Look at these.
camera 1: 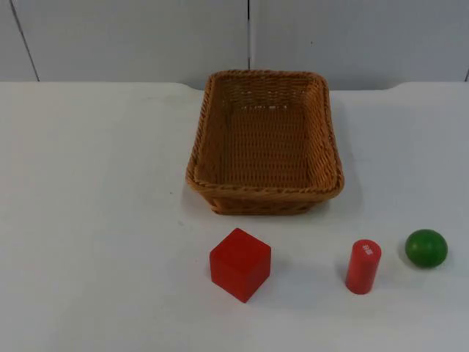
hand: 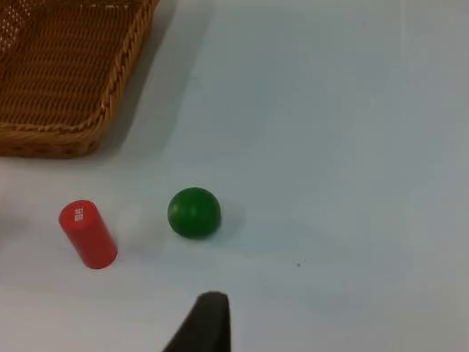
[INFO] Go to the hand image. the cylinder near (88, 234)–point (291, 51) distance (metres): 0.32
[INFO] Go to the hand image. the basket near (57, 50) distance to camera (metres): 0.64
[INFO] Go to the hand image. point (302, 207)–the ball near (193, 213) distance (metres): 0.10
